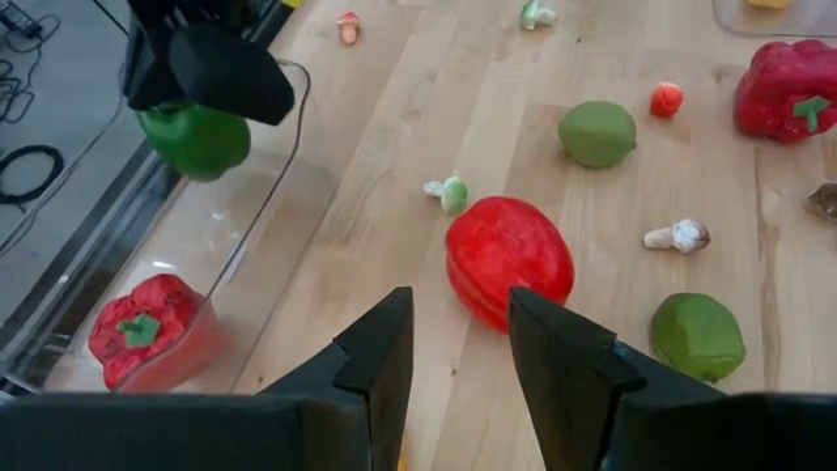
Could you tell me how far to the left or right the green pepper is from the fingers in millimeters? -> 170 left
Please estimate how far the green pepper lies ahead of the gripper tips along its pointing axis. Report lengths in millimeters. Just the number. -> 209
